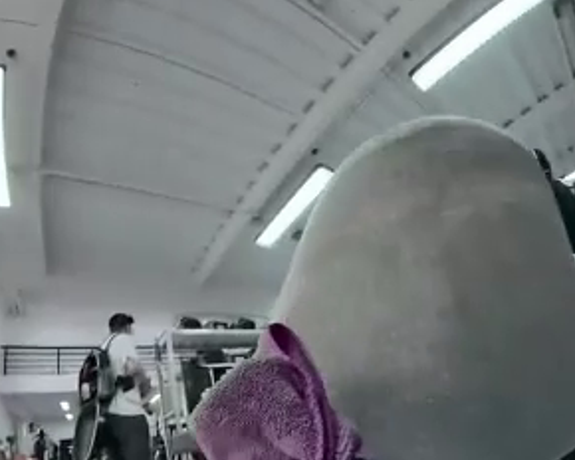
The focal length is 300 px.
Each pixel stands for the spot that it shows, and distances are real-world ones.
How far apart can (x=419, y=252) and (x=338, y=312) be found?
0.207ft

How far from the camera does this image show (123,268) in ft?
12.04

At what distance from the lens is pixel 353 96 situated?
2374 millimetres

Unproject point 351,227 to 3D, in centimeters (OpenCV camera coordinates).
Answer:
(4.1, -0.3, 19.2)

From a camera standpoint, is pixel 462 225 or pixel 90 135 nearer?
pixel 462 225

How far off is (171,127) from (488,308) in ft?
8.69

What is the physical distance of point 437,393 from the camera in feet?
0.47

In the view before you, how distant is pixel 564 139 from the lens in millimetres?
3131

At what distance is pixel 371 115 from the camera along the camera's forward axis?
2704 mm

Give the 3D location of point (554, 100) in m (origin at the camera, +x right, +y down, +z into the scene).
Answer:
(2.812, -1.637, 2.605)

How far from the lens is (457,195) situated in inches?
7.33

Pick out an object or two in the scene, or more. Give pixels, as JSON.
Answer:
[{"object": "cloth", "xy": [282, 439]}]

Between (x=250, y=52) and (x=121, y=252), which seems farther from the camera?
(x=121, y=252)

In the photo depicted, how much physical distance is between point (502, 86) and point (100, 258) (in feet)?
15.43

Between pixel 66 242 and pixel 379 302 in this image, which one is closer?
pixel 379 302

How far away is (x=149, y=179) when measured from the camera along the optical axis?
2.76 m

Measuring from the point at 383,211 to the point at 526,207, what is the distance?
107 mm

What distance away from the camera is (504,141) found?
0.672 feet
